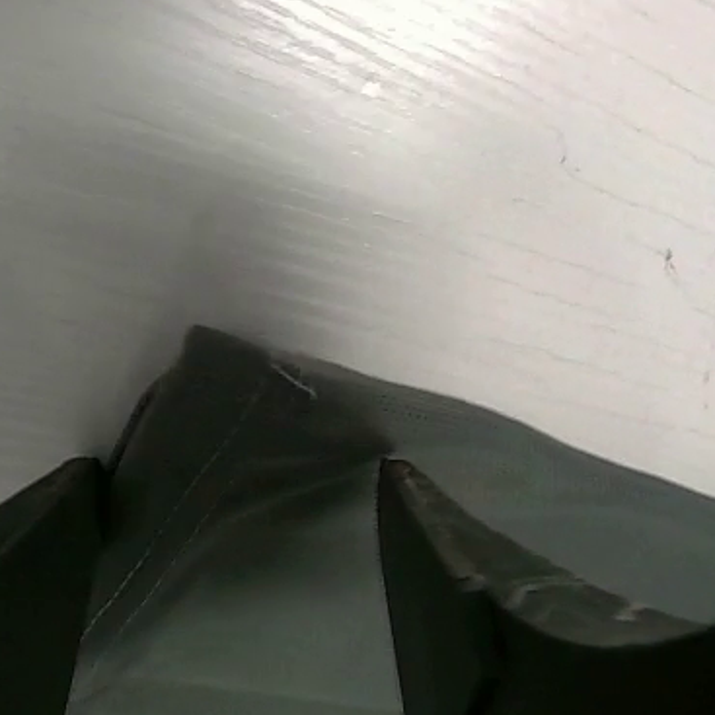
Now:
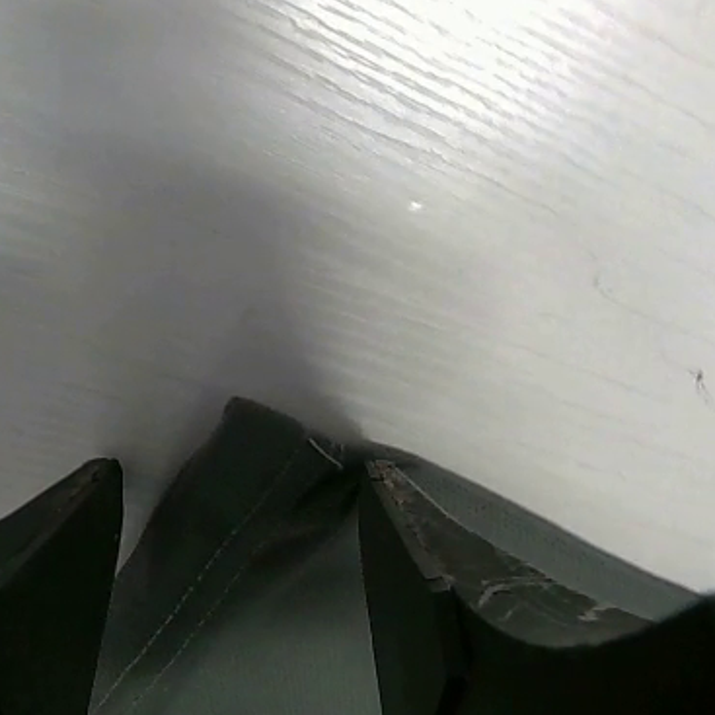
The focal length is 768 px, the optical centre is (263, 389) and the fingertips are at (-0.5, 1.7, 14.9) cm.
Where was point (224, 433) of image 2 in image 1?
[186, 367]
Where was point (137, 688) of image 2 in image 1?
[110, 631]
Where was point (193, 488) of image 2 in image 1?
[157, 426]
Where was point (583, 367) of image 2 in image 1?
[552, 255]
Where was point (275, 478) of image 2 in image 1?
[243, 411]
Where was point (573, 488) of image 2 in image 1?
[547, 382]
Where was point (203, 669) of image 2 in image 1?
[179, 605]
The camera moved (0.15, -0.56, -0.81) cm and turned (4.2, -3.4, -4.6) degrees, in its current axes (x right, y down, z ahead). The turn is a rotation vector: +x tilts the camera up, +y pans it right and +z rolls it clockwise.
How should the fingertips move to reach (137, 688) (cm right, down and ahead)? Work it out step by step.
In image 1: (110, 631)
Lens distortion: small
With the camera's turn undone = (110, 631) rotated by (-4.2, 3.4, 4.6) degrees = (132, 680)
Disparity in y = 680 - 688 = -8 px, too small to triangulate
Estimated depth ≈ 17.3 cm
Right of the camera = (x - centre x) · depth / focal length = (137 - 263) · 17.3 / 768 = -2.8 cm
Down from the camera = (y - centre y) · depth / focal length = (688 - 389) · 17.3 / 768 = 6.7 cm
Offset = (right, down, depth) - fingertips = (-2.8, 6.7, 17.3) - (-0.5, 1.7, 14.9) = (-2.3, 5.0, 2.4) cm
If I closed now, would that point be between the fingertips? no
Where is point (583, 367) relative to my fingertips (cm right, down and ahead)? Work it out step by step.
In image 1: (552, 255)
Lens distortion: small
With the camera's turn undone = (552, 255) rotated by (-4.2, 3.4, 4.6) degrees = (610, 335)
Disparity in y = 335 - 367 = -32 px
Pixels from centre = 335 - 389 = -54 px
Depth = (focal length · move down - pixels from centre · move ahead) / disparity = (768 · (-0.56) - (-54) · (-0.81)) / (-32) = (-430.08 - 43.74) / (-32) = -473.82 / (-32) = 14.8 cm
Right of the camera = (x - centre x) · depth / focal length = (583 - 263) · 14.8 / 768 = 6.2 cm
Down from the camera = (y - centre y) · depth / focal length = (367 - 389) · 14.8 / 768 = -0.4 cm
Offset = (right, down, depth) - fingertips = (6.2, -0.4, 14.8) - (-0.5, 1.7, 14.9) = (6.7, -2.1, -0.1) cm
If I closed now, would that point be between the fingertips? no
